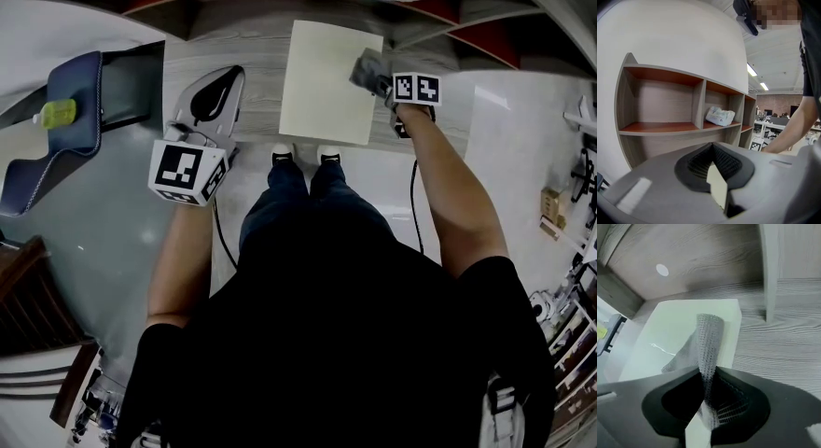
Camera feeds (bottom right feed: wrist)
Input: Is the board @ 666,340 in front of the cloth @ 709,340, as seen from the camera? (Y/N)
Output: N
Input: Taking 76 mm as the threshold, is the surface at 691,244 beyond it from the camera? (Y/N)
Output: Y
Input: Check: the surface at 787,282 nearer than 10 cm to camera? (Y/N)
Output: N
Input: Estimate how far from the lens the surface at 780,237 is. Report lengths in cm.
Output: 11.6 cm
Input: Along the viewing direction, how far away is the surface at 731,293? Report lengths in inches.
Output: 10.1 in
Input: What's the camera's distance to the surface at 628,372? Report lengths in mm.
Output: 205 mm
